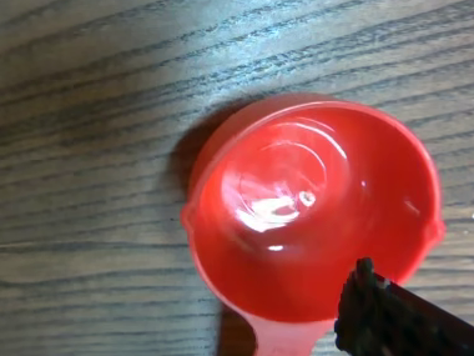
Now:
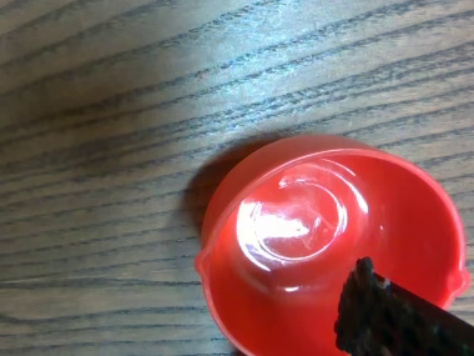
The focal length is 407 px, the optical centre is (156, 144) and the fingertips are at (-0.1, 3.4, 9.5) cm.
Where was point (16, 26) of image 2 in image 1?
out of view
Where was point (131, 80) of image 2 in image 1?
[118, 44]
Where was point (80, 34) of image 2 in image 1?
out of view
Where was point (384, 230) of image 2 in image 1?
[366, 186]
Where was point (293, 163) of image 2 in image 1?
[275, 115]
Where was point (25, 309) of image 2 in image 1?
[16, 273]
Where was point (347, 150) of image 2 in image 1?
[327, 105]
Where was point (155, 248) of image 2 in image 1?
[142, 211]
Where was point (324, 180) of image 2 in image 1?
[308, 140]
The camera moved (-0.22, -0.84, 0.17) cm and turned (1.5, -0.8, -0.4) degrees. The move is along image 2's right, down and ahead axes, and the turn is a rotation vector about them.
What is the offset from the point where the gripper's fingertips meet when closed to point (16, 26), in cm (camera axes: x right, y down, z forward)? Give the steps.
Match in image 1: out of view, so can't triangulate
Depth by eye ≈ 12.4 cm
Right of the camera = (x − centre x) × depth ÷ focal length = (16 − 156) × 12.4 ÷ 407 = -4.3 cm
Down from the camera = (y − centre y) × depth ÷ focal length = (26 − 144) × 12.4 ÷ 407 = -3.6 cm
Offset = (right, down, depth) − fingertips = (-4.3, -3.6, 12.4) − (-0.1, 3.4, 9.5) = (-4.2, -7.0, 2.9) cm
Would closing now pinch that exact spot? no
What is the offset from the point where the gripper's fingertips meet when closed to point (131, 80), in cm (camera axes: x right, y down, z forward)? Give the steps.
Match in image 1: (118, 44)
Lens distortion: small
With the camera's turn undone = (118, 44) rotated by (-1.5, 0.8, 0.4) degrees = (125, 55)
Shift in y = 55 − 80 = -25 px
Pixels from centre = 55 − 144 = -89 px
Depth = (focal length × move down − pixels from centre × move ahead) ÷ shift = (407 × (-0.84) − (-89) × 0.17) ÷ (-25) = (-341.88 − (-15.13)) ÷ (-25) = -326.75 ÷ (-25) = 13.1 cm
Right of the camera = (x − centre x) × depth ÷ focal length = (131 − 156) × 13.1 ÷ 407 = -0.8 cm
Down from the camera = (y − centre y) × depth ÷ focal length = (80 − 144) × 13.1 ÷ 407 = -2.1 cm
Offset = (right, down, depth) − fingertips = (-0.8, -2.1, 13.1) − (-0.1, 3.4, 9.5) = (-0.7, -5.5, 3.6) cm
Would closing now pinch that exact spot? no
